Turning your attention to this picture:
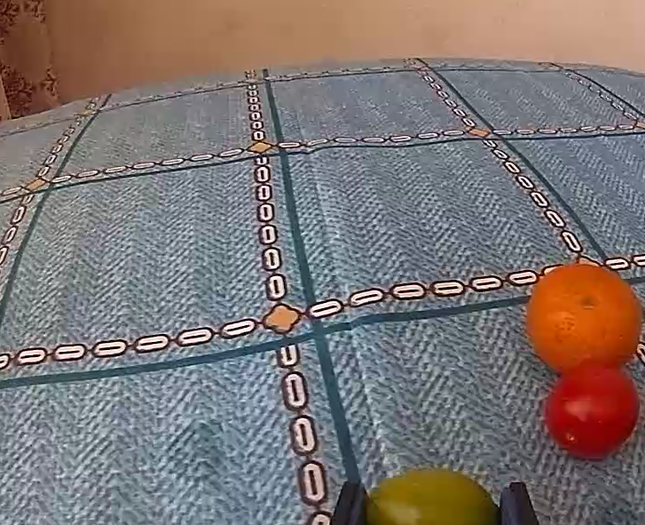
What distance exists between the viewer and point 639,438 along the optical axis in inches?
5.75

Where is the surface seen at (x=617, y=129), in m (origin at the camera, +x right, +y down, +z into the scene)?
(0.189, -0.096, 0.318)

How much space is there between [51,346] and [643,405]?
212 mm

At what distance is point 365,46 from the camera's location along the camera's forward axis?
100.6 cm

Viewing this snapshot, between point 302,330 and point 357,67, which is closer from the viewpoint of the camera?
point 302,330

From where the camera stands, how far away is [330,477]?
145mm

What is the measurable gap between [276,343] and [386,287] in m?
0.046

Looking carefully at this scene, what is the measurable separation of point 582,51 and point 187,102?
0.991 meters

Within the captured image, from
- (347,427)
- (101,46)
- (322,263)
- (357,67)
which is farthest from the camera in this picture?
(101,46)

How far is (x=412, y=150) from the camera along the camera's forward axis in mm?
291

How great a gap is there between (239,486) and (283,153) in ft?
0.607

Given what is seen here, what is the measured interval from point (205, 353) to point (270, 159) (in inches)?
5.12

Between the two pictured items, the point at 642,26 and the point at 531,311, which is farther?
the point at 642,26

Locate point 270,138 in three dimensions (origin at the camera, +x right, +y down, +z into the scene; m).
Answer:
(-0.031, -0.070, 0.303)

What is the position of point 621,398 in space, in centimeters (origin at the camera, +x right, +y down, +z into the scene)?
(8.4, 3.7, 13.4)

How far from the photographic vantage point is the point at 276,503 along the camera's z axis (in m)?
0.140

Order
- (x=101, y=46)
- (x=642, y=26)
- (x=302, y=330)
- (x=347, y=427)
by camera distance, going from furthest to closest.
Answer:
(x=642, y=26) > (x=101, y=46) > (x=302, y=330) > (x=347, y=427)

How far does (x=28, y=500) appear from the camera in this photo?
13.8cm

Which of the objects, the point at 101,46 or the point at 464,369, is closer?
the point at 464,369

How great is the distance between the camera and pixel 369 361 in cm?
17.7

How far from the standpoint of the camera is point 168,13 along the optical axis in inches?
35.95

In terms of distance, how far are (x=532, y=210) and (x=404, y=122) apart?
0.115 metres

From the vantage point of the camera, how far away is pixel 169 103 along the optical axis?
367 mm
